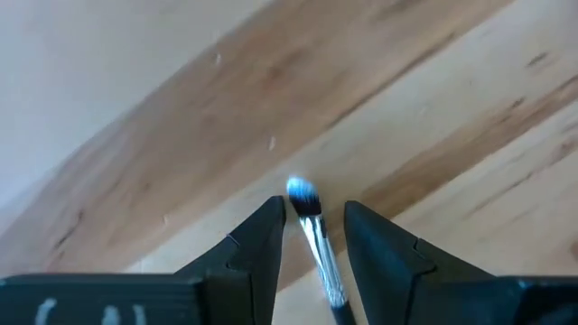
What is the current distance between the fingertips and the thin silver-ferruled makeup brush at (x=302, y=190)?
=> Roughly 0.018 meters.
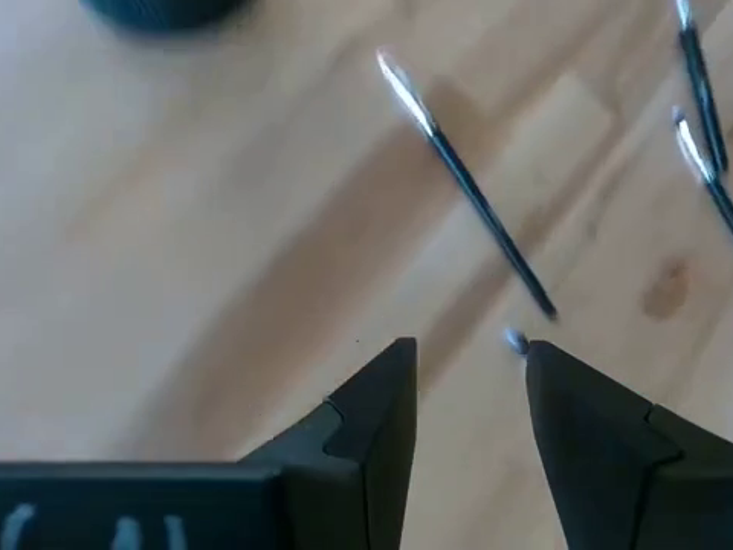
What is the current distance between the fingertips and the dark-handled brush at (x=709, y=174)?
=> Roughly 0.210 meters.
